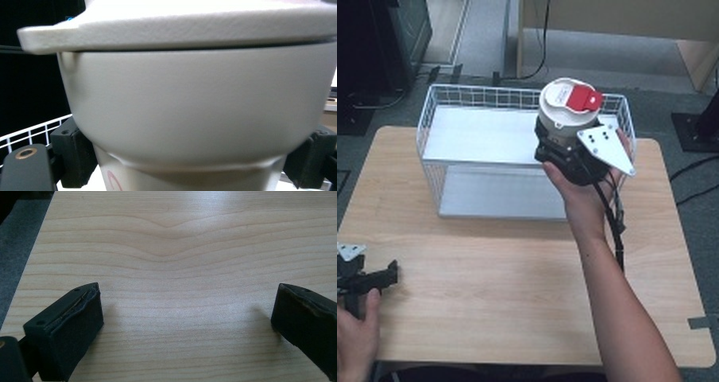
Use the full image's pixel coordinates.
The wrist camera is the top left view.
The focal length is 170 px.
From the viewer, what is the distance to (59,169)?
0.07m

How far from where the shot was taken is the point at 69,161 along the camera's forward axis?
6.7cm

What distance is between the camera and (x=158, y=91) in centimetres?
4.5

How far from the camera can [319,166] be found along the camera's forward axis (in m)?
0.07

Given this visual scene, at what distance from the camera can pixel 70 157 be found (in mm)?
67

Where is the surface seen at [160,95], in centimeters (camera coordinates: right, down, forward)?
(-0.2, 0.0, 4.5)

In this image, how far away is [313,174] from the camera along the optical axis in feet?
0.22

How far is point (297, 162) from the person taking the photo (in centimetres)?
6.9

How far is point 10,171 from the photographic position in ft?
0.18

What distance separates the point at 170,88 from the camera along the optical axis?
0.04 meters
